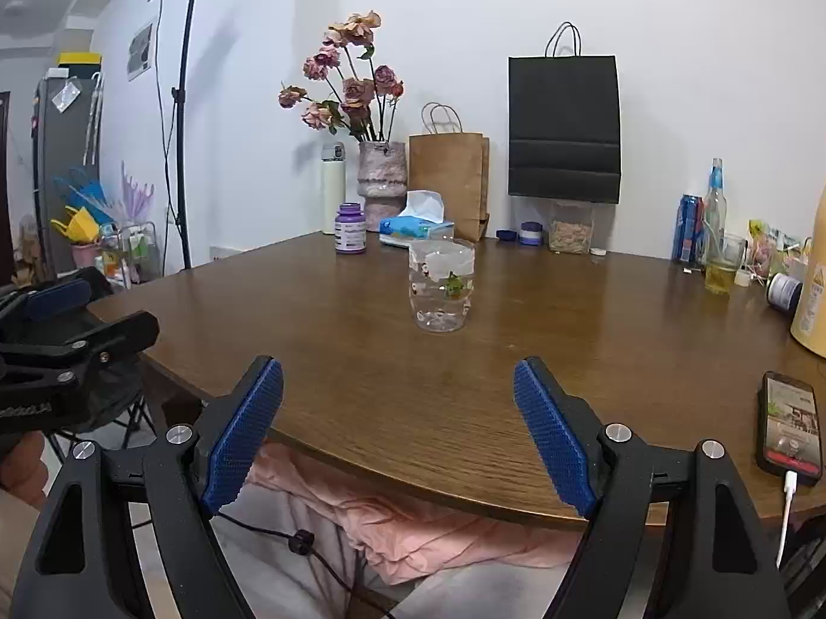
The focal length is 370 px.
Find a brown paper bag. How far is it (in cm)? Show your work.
Location: (445, 163)
Edge pixels: (408, 172), (488, 173)
Size in the image = √((488 - 408)² + (173 - 172)²) = 80 px
True size ≈ 21.1 cm
Depth = focal length · true size / size in the image = 370 · 21.1 / 80 = 97.6 cm
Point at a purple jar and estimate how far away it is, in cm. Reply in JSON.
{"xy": [349, 222], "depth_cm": 71.5}
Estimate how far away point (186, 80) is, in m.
1.349
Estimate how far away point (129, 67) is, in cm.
158.3
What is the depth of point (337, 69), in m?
1.011
